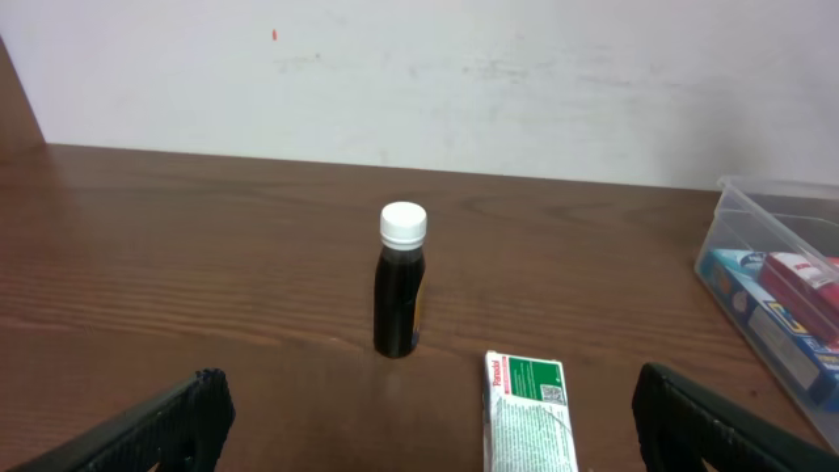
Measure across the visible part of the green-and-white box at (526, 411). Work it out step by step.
True size ≈ 5.0 cm
Edges: (485, 411), (568, 411)
Size in the image = 568 - 485 = 83 px
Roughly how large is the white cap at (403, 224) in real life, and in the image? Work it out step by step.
True size ≈ 3.1 cm
Edges: (403, 202), (403, 249)
Size in the image = 249 - 202 = 47 px
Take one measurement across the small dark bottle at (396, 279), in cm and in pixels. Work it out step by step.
True size ≈ 3.2 cm
Edges: (375, 278), (422, 281)
Size in the image = √((422 - 375)² + (281 - 278)²) = 47 px
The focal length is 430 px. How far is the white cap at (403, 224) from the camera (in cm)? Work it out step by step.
Depth = focal length · true size / size in the image = 430 · 3.1 / 47 = 28.4 cm
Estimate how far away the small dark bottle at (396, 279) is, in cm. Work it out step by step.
Depth = focal length · true size / size in the image = 430 · 3.2 / 47 = 29.3 cm
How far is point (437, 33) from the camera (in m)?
0.525
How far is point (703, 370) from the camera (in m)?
0.325
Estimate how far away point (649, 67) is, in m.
0.535
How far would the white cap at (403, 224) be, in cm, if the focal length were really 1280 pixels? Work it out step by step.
Depth = focal length · true size / size in the image = 1280 · 3.1 / 47 = 84.4 cm
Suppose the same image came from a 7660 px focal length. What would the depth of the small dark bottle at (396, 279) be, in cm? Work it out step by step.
Depth = focal length · true size / size in the image = 7660 · 3.2 / 47 = 521.5 cm
